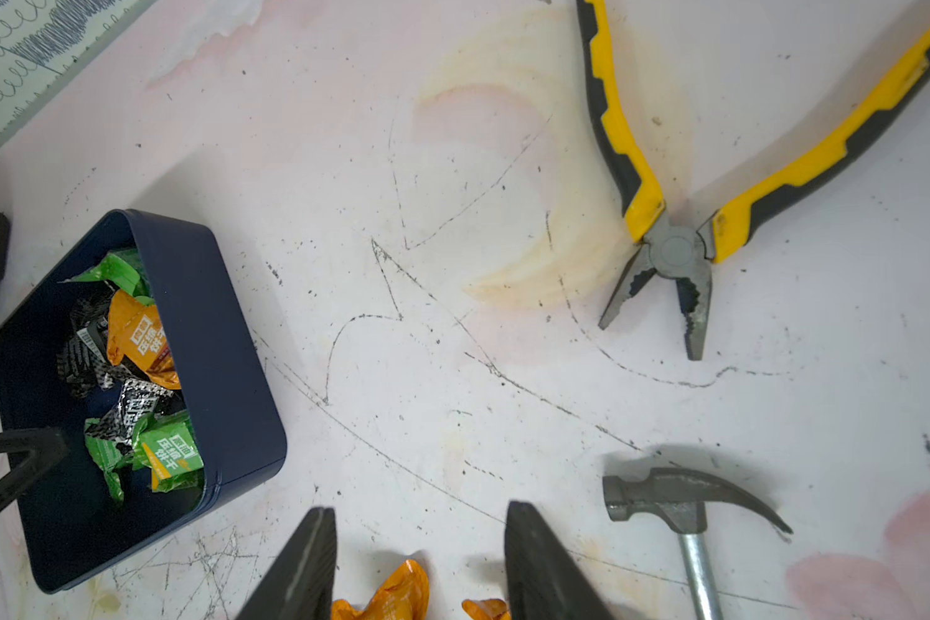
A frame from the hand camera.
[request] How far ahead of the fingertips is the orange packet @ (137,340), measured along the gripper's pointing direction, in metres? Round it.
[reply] 0.16 m
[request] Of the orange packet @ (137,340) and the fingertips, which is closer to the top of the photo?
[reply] The orange packet @ (137,340)
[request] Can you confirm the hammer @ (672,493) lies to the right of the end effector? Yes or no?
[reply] Yes
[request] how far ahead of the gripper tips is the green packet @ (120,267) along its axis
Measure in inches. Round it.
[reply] 7 in
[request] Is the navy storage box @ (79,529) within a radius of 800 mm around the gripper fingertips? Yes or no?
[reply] Yes
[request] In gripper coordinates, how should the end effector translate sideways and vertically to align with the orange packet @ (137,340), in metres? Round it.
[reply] 0.18 m left, 0.06 m down
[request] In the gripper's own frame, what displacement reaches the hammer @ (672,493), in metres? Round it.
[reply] 0.11 m right, 0.06 m down, 0.06 m forward
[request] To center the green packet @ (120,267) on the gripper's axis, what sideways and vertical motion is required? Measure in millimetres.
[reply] 193 mm left, 21 mm down
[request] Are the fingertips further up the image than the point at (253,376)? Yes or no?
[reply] No
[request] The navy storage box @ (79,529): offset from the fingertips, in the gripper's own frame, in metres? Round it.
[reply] 0.25 m left, 0.20 m down, 0.14 m forward
